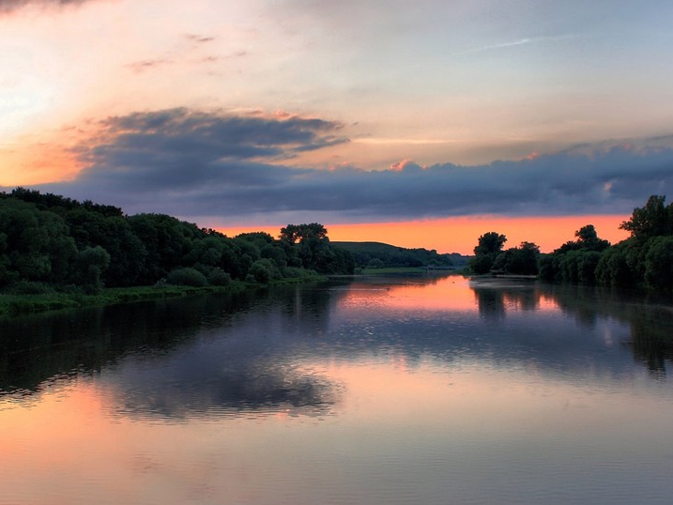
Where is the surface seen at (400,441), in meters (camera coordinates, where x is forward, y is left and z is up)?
(13.82, -1.25, -3.73)

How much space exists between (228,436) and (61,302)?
41.3m

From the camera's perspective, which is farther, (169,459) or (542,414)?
(542,414)

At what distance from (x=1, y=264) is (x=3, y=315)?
11666mm

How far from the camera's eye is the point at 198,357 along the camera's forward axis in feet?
84.2

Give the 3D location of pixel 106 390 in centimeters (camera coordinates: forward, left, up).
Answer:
(1874, 629, -380)

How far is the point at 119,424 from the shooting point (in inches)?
584

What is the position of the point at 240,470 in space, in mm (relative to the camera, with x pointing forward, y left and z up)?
(11589, 1605, -3660)

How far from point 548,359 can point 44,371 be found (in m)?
17.6

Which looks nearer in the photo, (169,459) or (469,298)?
(169,459)

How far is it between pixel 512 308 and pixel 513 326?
16669 mm

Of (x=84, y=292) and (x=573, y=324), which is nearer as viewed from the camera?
(x=573, y=324)

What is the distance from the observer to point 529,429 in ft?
49.0

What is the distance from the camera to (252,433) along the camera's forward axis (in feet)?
46.5

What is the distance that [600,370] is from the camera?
2335 centimetres

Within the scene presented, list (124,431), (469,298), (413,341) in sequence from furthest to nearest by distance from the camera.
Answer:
(469,298)
(413,341)
(124,431)

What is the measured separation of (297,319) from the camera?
4466cm

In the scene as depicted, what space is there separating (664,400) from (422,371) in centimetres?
725

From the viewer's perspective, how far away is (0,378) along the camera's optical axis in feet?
67.5

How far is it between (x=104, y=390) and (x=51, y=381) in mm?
2734

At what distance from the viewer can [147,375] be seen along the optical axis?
21.3 metres

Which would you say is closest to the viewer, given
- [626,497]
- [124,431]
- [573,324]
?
[626,497]

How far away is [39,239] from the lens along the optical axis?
182 feet
